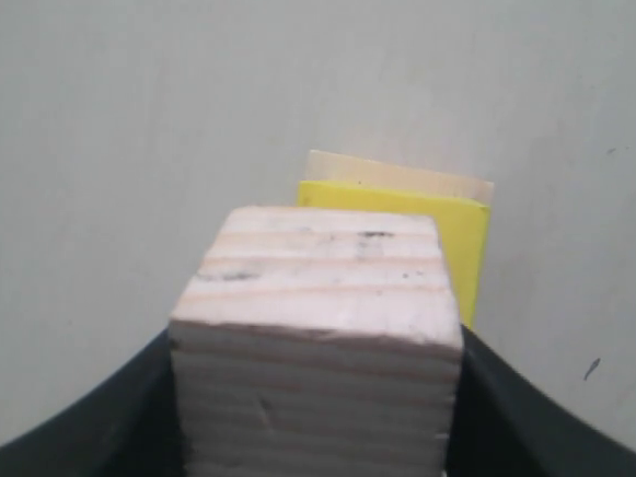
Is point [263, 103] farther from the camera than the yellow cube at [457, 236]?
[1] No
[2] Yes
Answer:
[2] Yes
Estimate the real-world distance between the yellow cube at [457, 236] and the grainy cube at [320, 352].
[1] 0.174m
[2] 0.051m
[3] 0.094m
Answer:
[3] 0.094m
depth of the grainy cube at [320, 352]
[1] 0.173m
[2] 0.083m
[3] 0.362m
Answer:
[2] 0.083m
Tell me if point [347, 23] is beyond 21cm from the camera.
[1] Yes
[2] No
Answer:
[1] Yes
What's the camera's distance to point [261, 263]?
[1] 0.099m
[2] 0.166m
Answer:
[1] 0.099m
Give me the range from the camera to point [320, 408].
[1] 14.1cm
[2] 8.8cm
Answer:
[2] 8.8cm
